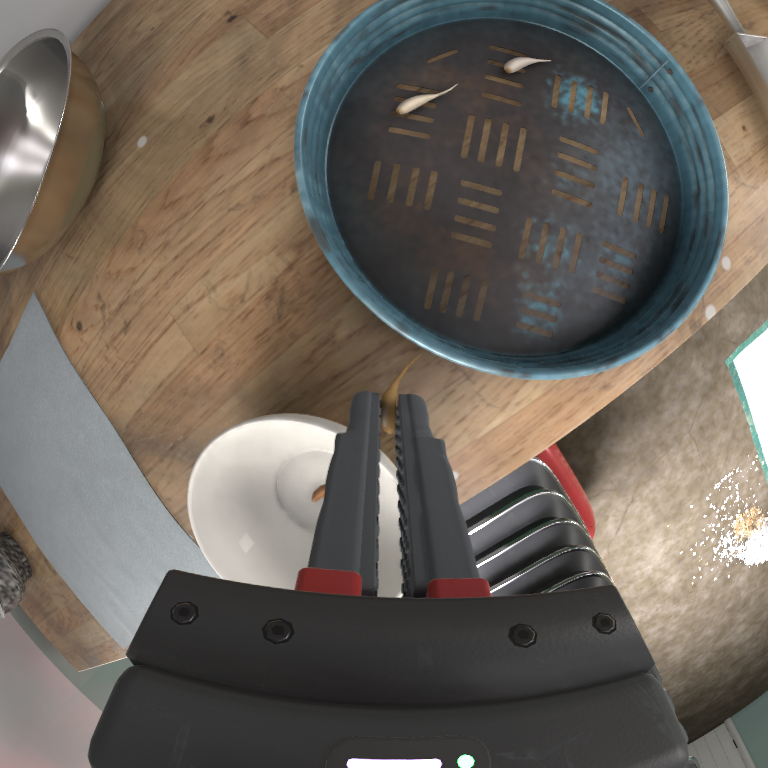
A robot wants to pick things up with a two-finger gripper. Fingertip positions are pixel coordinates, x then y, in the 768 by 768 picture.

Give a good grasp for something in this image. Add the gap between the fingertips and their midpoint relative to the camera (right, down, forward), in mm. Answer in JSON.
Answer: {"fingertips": [[512, 49], [537, 80]], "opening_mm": 30, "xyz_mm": [97, -219, 200]}

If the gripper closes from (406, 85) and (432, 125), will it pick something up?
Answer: Yes

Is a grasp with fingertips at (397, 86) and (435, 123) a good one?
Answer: Yes

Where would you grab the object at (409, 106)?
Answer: [[410, 91], [424, 122]]

